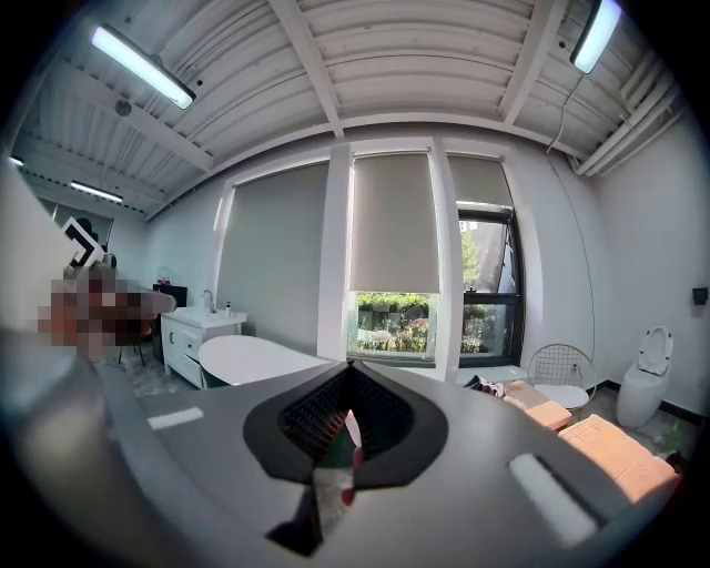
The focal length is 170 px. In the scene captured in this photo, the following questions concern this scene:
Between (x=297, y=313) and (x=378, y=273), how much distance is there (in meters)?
0.847

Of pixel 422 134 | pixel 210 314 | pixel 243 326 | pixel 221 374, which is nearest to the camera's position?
pixel 221 374

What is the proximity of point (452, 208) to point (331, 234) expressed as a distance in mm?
1001

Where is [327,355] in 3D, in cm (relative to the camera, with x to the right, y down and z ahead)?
(-20.3, 62.5, 127.2)

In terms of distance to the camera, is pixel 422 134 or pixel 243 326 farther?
pixel 243 326

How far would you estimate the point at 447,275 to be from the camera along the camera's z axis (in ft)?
3.801

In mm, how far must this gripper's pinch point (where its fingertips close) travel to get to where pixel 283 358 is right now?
1412

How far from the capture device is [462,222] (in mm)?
1465

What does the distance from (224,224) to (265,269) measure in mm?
1048

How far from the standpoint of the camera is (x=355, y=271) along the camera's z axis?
1456 mm

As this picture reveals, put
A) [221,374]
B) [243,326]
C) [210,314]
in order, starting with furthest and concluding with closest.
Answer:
[243,326] > [210,314] > [221,374]

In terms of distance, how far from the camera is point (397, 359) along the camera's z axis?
1434mm

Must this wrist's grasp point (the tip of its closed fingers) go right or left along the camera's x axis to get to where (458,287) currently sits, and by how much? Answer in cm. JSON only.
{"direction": "right", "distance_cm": 76.2}

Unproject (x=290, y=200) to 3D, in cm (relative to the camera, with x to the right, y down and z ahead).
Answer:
(-69.9, -87.1, 169.8)

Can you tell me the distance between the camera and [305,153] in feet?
5.049

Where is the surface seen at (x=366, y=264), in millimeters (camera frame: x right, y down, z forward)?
(119, -120, 1439)

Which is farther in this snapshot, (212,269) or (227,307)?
(212,269)

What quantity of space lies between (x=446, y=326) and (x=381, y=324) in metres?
0.617

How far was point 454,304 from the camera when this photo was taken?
1.073m

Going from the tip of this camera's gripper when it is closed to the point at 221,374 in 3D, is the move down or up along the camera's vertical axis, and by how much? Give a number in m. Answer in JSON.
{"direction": "down", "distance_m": 0.483}

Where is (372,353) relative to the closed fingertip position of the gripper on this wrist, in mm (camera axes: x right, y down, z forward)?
(197, 690, 1459)

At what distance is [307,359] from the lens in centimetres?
123.5

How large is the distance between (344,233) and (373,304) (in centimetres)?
72.4

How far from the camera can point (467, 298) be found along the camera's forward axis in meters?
1.397

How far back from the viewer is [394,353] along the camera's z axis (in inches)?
59.67

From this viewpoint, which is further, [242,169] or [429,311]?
[242,169]

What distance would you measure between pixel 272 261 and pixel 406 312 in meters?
1.453
